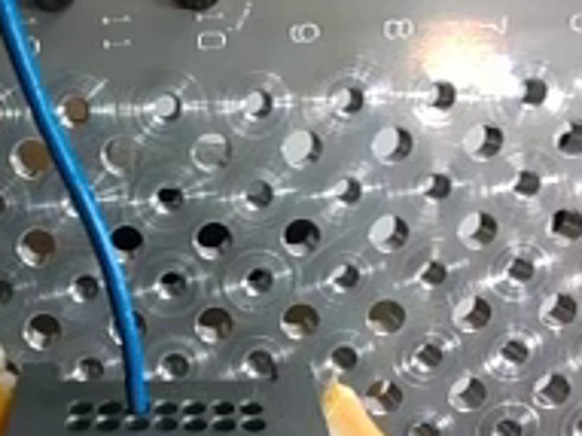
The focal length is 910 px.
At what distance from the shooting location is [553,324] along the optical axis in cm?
22.7

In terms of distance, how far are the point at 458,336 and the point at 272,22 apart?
85 mm

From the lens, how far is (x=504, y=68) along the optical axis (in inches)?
8.36

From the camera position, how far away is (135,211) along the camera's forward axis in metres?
0.204

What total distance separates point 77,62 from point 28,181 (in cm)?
2.8

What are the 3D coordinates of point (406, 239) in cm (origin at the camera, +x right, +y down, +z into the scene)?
(2.6, 0.5, 21.6)

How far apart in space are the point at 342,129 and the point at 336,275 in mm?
34

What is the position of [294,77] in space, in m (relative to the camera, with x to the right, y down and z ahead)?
(0.000, -0.030, 0.204)

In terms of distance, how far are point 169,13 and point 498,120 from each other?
7.6cm

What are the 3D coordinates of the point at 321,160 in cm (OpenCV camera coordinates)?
(0.7, -1.3, 20.9)

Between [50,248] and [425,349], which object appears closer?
[50,248]

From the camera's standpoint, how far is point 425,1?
8.12 inches

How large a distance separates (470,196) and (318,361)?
51 millimetres

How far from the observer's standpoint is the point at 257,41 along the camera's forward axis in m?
0.201

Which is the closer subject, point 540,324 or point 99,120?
point 99,120

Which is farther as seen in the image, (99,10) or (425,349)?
(425,349)

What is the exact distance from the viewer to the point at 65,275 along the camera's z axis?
8.00 inches

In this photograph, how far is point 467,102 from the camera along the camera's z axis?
21.2cm

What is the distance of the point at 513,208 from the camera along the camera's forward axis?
21.9cm

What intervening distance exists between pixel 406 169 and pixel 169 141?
2.11 inches

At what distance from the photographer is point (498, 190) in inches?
8.57
